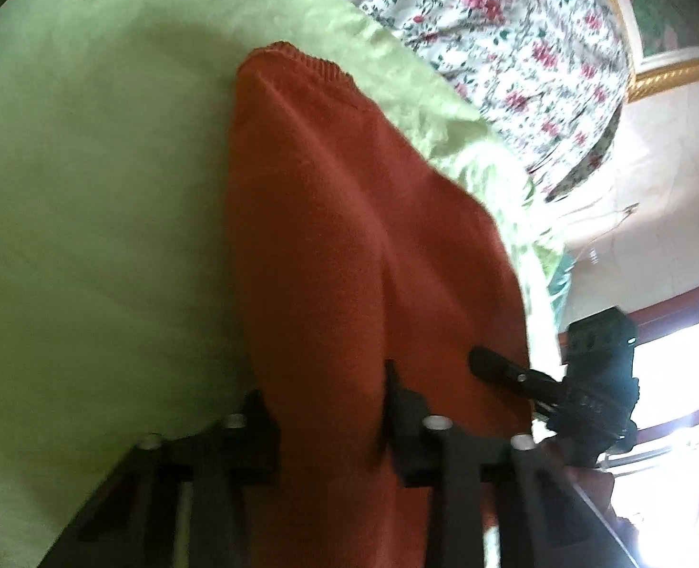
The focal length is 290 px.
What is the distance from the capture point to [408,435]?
78 millimetres

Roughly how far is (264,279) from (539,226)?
68.8cm

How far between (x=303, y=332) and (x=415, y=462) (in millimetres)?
52

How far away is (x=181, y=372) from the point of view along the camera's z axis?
9.3cm

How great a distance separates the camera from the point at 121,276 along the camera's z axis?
83 millimetres

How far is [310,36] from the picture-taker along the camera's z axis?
177 millimetres

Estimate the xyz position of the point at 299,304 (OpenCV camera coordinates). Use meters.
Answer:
(-0.016, 0.006, 0.093)

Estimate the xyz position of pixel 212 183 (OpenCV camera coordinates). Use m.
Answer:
(-0.059, -0.044, 0.113)

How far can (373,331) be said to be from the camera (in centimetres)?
10.2

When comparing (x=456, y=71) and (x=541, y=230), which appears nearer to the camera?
(x=456, y=71)

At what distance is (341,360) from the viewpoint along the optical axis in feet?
0.299

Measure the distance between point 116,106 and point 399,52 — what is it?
0.301 metres

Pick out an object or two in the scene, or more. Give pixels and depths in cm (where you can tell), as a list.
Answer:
- light green sheet (81, 209)
- folded rust-red knitted garment (343, 256): 10.1 cm

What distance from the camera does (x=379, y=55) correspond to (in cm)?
23.7

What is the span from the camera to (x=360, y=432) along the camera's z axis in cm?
8.7

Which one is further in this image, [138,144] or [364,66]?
[364,66]

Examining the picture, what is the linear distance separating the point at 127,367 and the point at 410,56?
1.259ft

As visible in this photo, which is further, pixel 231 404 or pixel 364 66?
pixel 364 66
